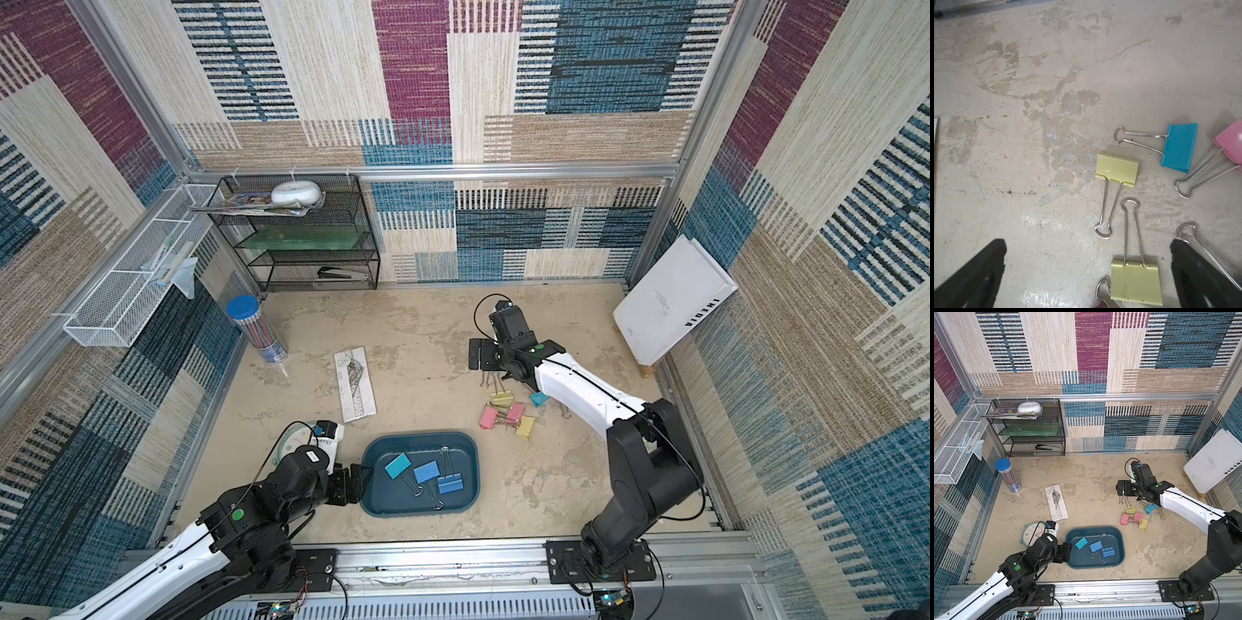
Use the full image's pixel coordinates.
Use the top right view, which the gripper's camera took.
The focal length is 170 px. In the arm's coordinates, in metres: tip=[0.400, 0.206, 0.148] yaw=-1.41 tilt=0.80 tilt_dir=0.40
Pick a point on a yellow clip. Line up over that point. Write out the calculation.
Yellow clip: pixel (1136, 284)
Where the gripper would land: (1113, 230)
Offset right in the picture ≈ 0.025 m
Offset up in the picture ≈ -0.049 m
Picture right, in the arm's axes = (cos(yaw), sin(yaw)) = (cos(-1.41), sin(-1.41)) = (0.160, -0.987)
Picture up, in the arm's axes = (-sin(yaw), cos(yaw)) = (0.987, 0.160)
Move = offset right * picture right + offset up * picture up = 0.025 * (0.160, -0.987) + (-0.049) * (0.987, 0.160) = (-0.044, -0.033) m
Target = tip + move = (0.400, 0.206) + (-0.044, -0.033) = (0.356, 0.173) m
Length of the move = sqrt((-0.044)^2 + (-0.033)^2) = 0.055 m
Lined up before moving (within 0.02 m)? 0.055 >= 0.02, so no
